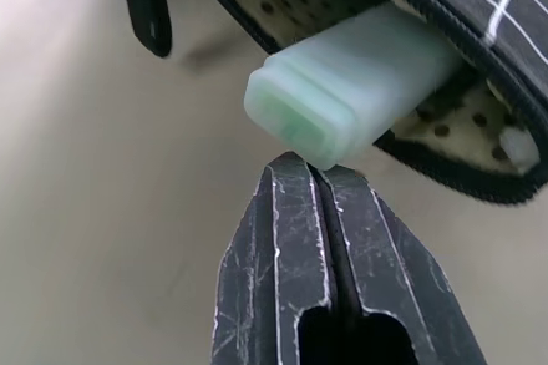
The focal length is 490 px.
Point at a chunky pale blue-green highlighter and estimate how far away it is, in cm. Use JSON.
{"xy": [326, 95], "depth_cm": 9.3}
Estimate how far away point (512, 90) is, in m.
0.100
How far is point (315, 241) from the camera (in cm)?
6.5
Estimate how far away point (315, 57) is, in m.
0.100
